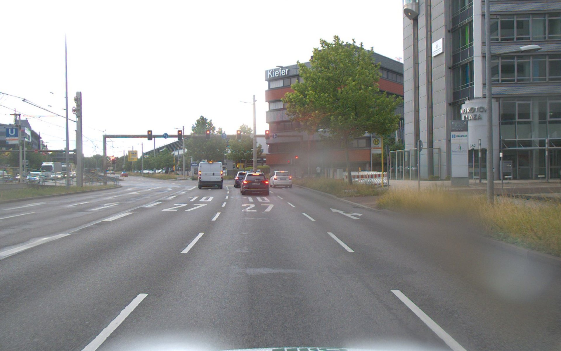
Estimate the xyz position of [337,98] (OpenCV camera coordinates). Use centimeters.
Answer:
(341, -464, 3103)

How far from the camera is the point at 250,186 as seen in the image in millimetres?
29732

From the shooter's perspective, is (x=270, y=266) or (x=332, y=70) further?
(x=332, y=70)

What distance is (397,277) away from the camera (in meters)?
7.06

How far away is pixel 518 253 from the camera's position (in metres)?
9.33

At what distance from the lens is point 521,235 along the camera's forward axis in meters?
10.1

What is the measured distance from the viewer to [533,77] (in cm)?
4153

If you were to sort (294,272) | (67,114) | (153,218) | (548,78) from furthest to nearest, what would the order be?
(548,78) → (67,114) → (153,218) → (294,272)

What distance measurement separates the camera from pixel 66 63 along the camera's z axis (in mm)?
32079

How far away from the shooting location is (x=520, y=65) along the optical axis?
45.6 metres

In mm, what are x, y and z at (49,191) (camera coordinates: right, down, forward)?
(-14392, 1085, 28784)

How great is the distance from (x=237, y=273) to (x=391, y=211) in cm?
1183

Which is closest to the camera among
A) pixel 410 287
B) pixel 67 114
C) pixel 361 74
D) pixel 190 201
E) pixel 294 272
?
pixel 410 287

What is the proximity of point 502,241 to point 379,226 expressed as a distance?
3841 millimetres

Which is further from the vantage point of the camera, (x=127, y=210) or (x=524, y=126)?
(x=524, y=126)

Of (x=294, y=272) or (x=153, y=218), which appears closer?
(x=294, y=272)

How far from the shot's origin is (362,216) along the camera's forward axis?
1673 cm

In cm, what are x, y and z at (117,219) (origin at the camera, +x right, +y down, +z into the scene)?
(-531, 141, 1499)

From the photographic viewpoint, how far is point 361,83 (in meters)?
29.9

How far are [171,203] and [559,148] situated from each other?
115 feet

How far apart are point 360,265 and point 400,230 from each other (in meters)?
5.12

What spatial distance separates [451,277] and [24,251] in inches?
298

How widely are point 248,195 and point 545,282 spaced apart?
2366 cm
